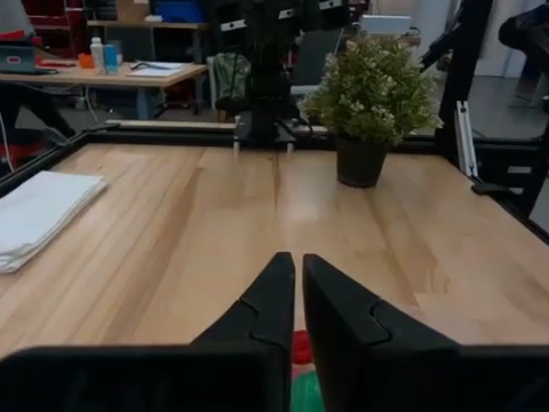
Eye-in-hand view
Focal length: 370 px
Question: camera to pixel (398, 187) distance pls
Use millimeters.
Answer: 613 mm

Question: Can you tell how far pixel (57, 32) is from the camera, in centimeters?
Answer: 324.5 cm

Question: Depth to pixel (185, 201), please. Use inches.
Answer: 20.9 in

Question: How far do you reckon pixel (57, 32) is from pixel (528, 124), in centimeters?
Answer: 435.6 cm

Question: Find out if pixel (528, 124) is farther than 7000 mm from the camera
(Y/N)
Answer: N

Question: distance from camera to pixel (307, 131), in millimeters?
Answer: 777 mm

